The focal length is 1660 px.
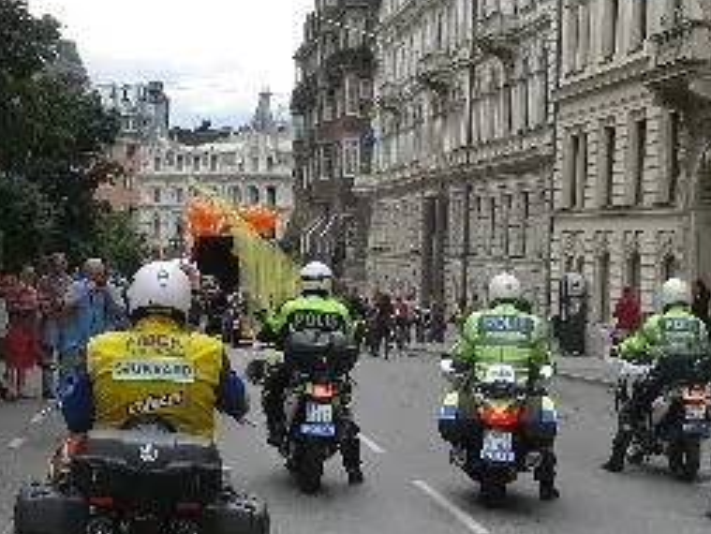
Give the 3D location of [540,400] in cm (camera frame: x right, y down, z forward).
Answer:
(147, 106, 1303)

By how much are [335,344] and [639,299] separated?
86.1 ft

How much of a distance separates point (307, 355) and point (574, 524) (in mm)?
2775

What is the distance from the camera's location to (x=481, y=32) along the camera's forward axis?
175ft

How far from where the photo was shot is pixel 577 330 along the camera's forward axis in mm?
41997

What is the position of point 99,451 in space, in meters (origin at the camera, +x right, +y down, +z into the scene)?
(-1.06, 0.76, 6.94)

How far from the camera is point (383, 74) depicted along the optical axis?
79.4m

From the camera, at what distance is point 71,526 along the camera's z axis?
7.01m

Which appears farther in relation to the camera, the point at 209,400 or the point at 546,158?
the point at 546,158

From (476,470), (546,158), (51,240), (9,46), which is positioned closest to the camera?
(476,470)

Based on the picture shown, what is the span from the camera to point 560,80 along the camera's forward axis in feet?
152

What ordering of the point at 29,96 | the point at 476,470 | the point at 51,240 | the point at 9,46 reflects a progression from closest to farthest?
the point at 476,470, the point at 9,46, the point at 29,96, the point at 51,240

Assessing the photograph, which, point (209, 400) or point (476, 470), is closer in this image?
point (209, 400)

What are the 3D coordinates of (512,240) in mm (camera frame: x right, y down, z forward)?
(5036, -853, 52729)

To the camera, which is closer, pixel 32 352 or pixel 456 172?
pixel 32 352

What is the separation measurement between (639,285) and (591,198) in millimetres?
4544

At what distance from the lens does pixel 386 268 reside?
75689 mm

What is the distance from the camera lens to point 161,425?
7288 mm

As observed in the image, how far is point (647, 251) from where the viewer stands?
38518 mm

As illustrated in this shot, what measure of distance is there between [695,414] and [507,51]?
39.1 metres

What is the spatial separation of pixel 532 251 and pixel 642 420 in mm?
34403

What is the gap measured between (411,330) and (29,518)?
51.1 m

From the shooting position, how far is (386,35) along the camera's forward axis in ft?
258
